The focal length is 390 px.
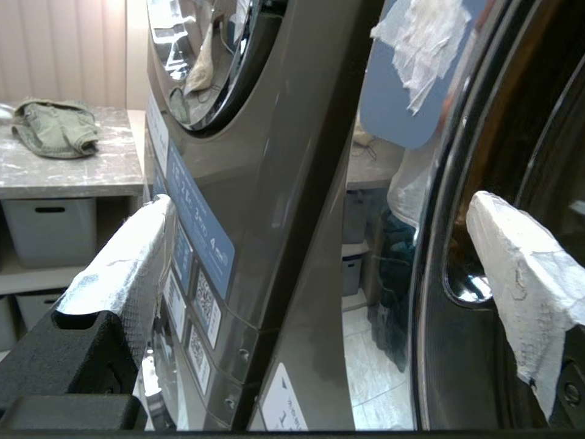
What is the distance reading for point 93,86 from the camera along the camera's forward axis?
1422 millimetres

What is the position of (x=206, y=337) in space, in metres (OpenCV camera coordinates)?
(-0.133, 0.182, 0.611)

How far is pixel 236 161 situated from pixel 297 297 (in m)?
0.174

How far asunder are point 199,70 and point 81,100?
1.178m

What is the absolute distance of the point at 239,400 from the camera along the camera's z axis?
603 mm

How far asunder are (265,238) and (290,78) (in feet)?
0.553

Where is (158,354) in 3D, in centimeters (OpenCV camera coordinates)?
(-36.5, 36.8, 107.5)

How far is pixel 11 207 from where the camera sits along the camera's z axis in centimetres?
115.5

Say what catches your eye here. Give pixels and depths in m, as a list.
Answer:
- olive garment (54,127): 1.185 m
- marble counter (21,170): 1.072 m

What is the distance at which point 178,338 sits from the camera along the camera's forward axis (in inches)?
29.88

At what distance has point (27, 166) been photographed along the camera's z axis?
1.092m

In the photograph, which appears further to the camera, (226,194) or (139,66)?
(139,66)

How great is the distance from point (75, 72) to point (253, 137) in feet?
4.207

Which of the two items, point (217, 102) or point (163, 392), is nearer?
point (217, 102)

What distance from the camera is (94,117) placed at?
4.564ft

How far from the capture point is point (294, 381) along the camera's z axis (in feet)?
1.128

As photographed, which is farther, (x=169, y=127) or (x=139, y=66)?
(x=139, y=66)

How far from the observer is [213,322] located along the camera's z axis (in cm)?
57.0
